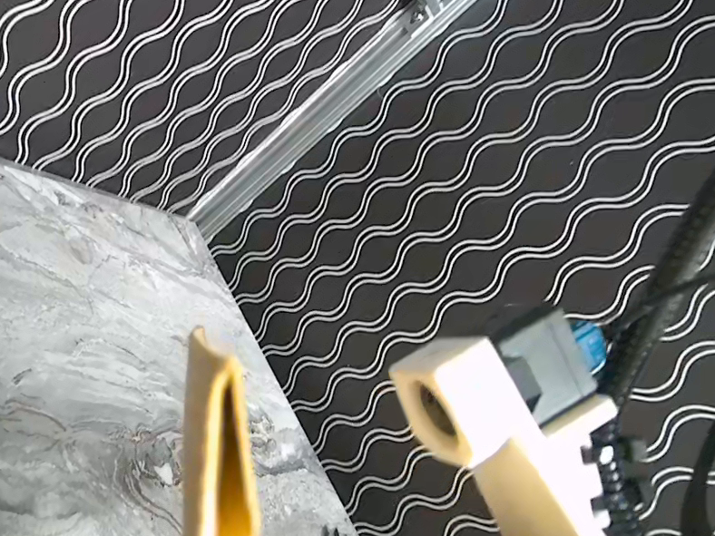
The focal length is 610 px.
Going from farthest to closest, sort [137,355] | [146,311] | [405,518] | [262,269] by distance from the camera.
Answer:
[262,269] > [405,518] > [146,311] > [137,355]

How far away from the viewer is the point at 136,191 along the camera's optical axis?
747 mm

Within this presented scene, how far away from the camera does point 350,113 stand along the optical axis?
86.2 centimetres

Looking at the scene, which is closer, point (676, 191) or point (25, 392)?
point (25, 392)

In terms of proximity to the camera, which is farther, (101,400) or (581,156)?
(581,156)

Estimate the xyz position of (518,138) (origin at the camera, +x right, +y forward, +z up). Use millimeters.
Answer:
(167, 779, 133)

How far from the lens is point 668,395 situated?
68.9 cm

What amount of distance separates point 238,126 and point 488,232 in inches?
12.78

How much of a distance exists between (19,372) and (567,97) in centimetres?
63.7

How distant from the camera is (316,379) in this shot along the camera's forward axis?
81.8 cm

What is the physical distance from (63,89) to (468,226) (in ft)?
1.568

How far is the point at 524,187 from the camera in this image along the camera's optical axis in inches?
30.26

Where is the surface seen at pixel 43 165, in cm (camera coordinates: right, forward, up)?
(-33.5, 60.3, 10.6)

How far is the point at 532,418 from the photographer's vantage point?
20.3 cm

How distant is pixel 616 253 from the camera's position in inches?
28.55

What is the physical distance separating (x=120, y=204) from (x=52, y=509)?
1.317 ft

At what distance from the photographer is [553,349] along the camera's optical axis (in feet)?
0.692
